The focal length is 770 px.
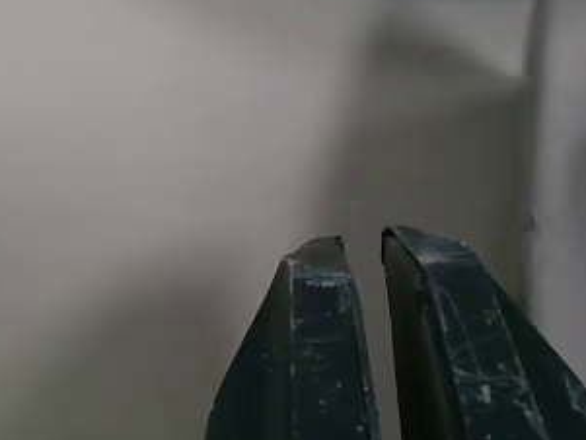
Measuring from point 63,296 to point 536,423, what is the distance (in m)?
0.108

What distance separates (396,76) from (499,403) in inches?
5.14

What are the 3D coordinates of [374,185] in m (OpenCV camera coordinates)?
(0.018, -0.008, 0.171)

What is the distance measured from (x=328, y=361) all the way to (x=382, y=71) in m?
0.128

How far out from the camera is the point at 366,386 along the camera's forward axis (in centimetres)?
6.8

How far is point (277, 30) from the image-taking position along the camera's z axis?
191 mm

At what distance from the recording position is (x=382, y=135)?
17.8 centimetres

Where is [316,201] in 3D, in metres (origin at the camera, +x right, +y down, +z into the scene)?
(0.005, -0.004, 0.168)

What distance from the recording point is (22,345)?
14.6cm

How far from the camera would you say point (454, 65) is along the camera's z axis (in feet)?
0.619

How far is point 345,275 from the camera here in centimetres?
8.1

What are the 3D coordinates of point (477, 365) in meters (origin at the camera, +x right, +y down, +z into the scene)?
(0.017, 0.013, 0.070)

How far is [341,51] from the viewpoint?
189 mm

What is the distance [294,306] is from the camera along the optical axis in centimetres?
7.7

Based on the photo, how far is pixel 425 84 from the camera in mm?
186
